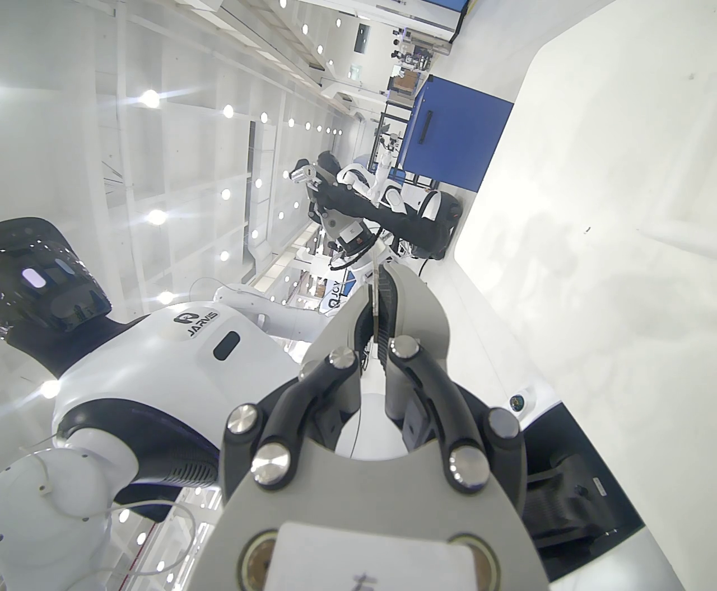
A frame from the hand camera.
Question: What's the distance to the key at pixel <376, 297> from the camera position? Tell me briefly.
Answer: 11.5 cm or so.

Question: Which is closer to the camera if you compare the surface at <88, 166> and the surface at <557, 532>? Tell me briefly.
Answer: I'd say the surface at <557, 532>.

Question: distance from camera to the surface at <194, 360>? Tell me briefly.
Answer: 39.7 cm from the camera.

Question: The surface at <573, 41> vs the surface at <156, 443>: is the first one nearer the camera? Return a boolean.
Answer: False

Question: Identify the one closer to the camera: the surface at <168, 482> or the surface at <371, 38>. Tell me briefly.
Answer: the surface at <168, 482>

